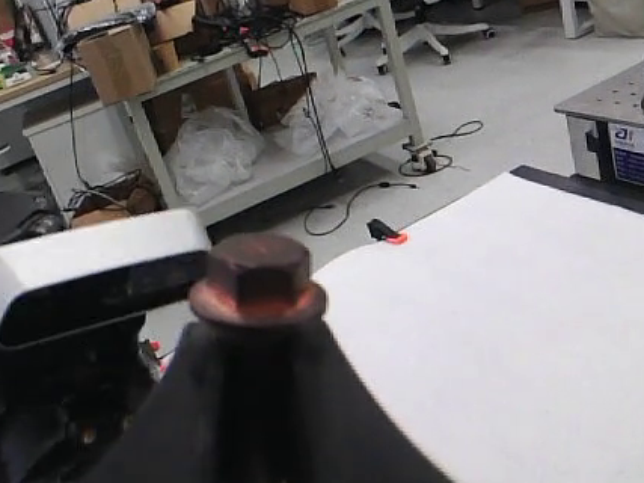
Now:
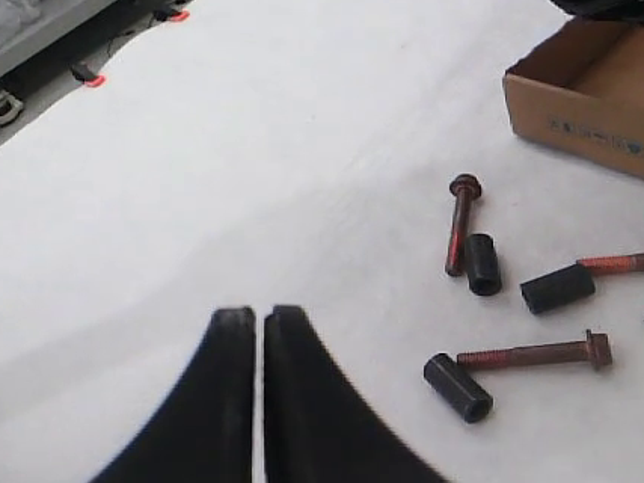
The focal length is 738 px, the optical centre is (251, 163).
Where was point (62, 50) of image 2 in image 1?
[263, 212]
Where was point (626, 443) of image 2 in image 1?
out of view
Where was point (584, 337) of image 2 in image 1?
out of view
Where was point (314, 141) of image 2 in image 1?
[544, 444]
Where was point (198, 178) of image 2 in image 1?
hidden
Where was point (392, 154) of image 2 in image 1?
out of view
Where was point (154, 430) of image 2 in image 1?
on the gripper
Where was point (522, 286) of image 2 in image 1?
out of view
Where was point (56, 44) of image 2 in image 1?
[257, 204]
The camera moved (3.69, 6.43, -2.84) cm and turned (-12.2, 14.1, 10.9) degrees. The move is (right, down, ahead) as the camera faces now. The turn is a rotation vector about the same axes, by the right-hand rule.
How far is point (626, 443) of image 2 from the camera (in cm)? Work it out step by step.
Match in image 1: out of view, so can't triangulate
Estimated depth ≈ 33.3 cm
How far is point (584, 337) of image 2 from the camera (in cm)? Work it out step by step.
Match in image 1: out of view, so can't triangulate
Estimated depth ≈ 37.7 cm
